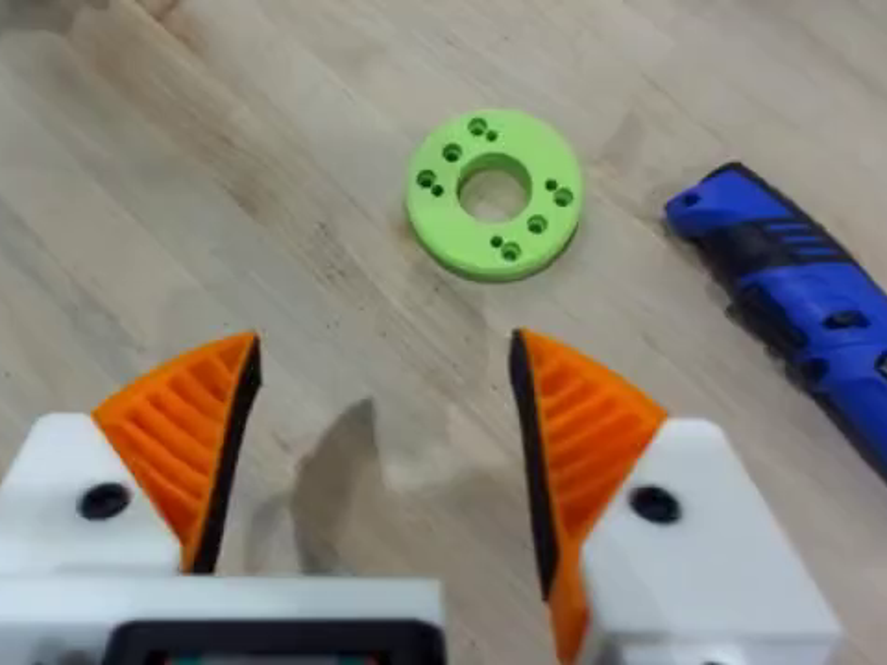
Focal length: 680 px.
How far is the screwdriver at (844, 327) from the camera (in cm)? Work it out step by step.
Real size ≈ 5.7 cm
Edge pixels: (789, 379), (884, 291)
Apparent size = √((884 − 789)² + (379 − 291)²) = 129 px
Depth = focal length × real size / apparent size = 680 × 5.7 / 129 = 30.0 cm
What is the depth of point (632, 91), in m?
0.365
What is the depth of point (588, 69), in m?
0.370
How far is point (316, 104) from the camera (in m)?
0.383
